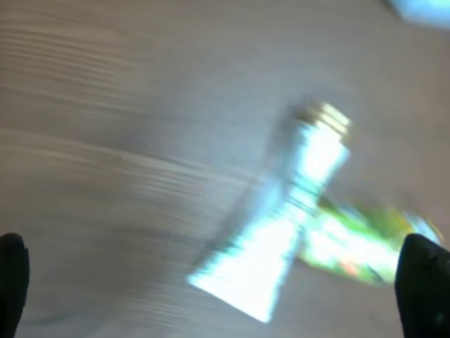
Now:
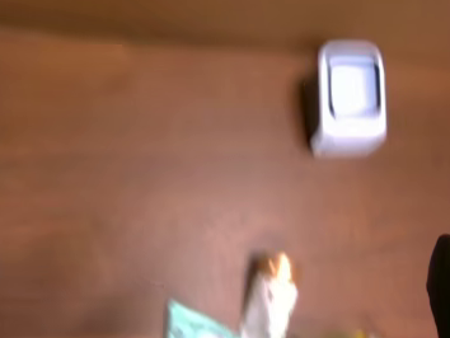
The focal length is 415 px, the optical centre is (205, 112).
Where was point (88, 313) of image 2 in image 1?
[118, 128]
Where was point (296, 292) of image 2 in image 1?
[345, 155]
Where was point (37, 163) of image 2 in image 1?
out of view
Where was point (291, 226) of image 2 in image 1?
[355, 90]
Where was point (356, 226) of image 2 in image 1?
[430, 106]
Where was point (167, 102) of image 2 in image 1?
out of view
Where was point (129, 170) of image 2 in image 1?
out of view
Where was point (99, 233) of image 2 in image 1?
[142, 52]
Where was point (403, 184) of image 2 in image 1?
out of view
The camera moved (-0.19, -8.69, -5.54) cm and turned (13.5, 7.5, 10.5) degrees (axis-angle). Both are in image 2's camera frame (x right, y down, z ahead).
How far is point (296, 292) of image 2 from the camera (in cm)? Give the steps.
Same point in image 1: (345, 155)
Lens distortion: small
Without the rotation = (345, 155) rotated by (-13.5, -7.5, -10.5) degrees = (306, 232)
Shift in y = 232 − 292 = -60 px
Pixels from centre = 232 − 112 = 120 px
Depth = (focal length × move down − pixels from centre × move ahead) ÷ shift = (415 × (-8.69) − 120 × (-5.54)) ÷ (-60) = (-3606.35 − (-664.8)) ÷ (-60) = -2941.55 ÷ (-60) = 49.0 cm
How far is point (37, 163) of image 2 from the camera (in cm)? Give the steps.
Same point in image 1: out of view, so can't triangulate
Depth by eye ≈ 51.9 cm
